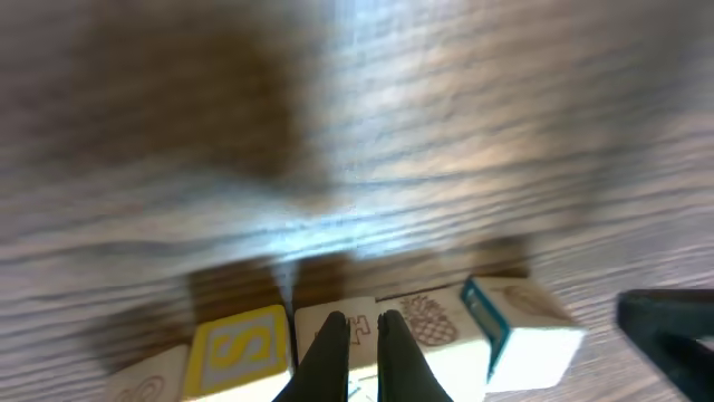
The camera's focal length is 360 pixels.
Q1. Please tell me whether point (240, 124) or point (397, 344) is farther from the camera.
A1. point (240, 124)

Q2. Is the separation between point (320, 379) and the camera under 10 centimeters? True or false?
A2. true

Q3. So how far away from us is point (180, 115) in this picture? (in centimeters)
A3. 9.5 centimeters

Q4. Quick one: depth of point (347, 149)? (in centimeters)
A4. 10.9 centimeters

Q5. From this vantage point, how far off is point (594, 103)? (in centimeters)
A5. 12.2 centimeters

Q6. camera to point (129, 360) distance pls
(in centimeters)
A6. 12.4 centimeters

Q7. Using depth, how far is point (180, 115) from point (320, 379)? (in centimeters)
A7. 7.5 centimeters

